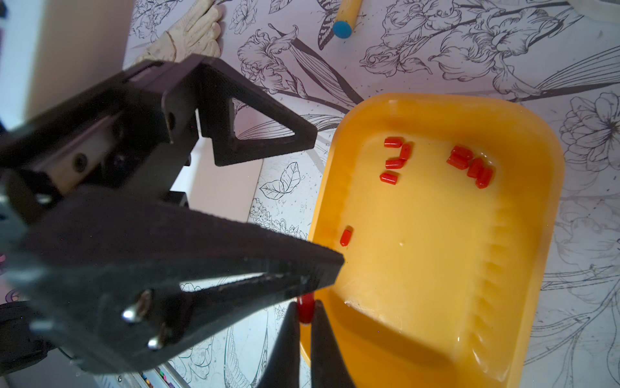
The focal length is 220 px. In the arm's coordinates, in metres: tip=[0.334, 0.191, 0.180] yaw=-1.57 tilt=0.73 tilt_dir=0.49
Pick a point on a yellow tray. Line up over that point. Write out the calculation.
Yellow tray: at (552, 188)
Going straight down, the gripper lands at: (305, 314)
Offset right in the picture ≈ 0.137 m
Offset up in the picture ≈ 0.060 m
Picture right, in the arm's axes = (cos(yaw), sin(yaw)) = (cos(-1.57), sin(-1.57)) = (0.001, -1.000)
Picture up, in the arm's axes = (-sin(yaw), cos(yaw)) = (1.000, 0.001)
Move = offset right × picture right + offset up × picture up = 0.137 × (0.001, -1.000) + 0.060 × (1.000, 0.001) = (0.060, -0.137) m
Target = tip + move = (0.334, 0.191) + (0.060, -0.137) = (0.394, 0.054) m
Length of the move = √(0.060² + (-0.137)²) = 0.150 m
Already lined up (within 0.02 m)? 0.150 ≥ 0.02, so no
